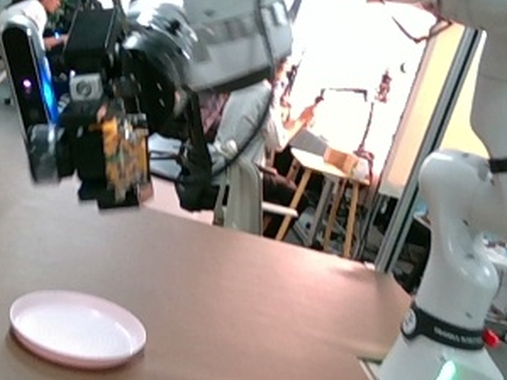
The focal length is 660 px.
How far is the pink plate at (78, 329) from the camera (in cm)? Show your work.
Physical size ≈ 18.0 cm
Edge pixels: (10, 319), (144, 341)
Apparent size = √((144 - 10)² + (341 - 319)²) = 136 px
Distance from the camera = focal length × physical size / apparent size = 660 × 18.0 / 136 = 87.4 cm
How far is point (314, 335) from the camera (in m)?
1.188
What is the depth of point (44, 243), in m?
1.190
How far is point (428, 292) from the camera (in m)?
1.025
